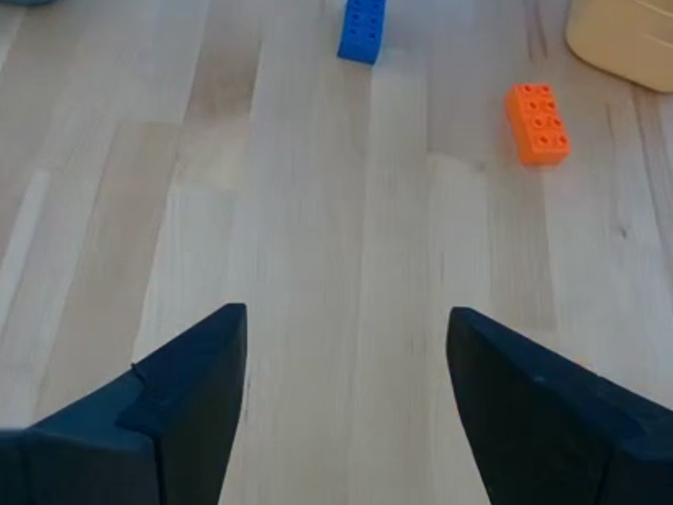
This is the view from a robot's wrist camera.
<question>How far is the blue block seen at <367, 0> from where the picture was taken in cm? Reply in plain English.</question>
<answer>It's roughly 44.8 centimetres from the lens.</answer>
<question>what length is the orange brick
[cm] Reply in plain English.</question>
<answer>6.8 centimetres end to end.</answer>
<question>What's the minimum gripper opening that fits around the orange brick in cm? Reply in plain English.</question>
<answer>Close to 3.6 centimetres.</answer>
